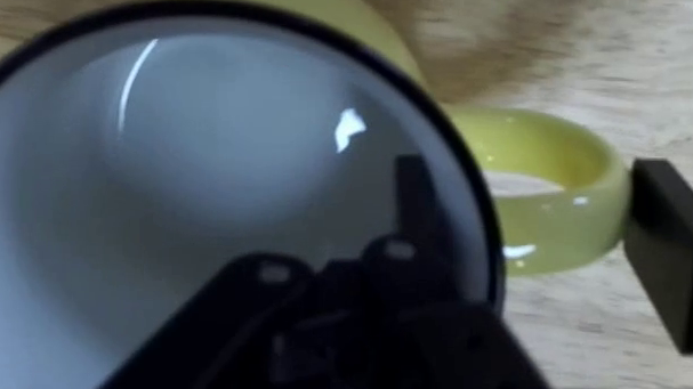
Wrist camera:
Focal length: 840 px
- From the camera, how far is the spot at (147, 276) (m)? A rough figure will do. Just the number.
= 0.20
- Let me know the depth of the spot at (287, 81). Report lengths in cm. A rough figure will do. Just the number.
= 21
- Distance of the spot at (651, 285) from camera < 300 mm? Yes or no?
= Yes
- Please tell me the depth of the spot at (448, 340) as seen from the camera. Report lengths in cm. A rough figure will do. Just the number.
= 10
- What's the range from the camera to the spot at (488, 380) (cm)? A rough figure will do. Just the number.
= 9
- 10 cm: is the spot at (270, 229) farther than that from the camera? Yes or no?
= Yes
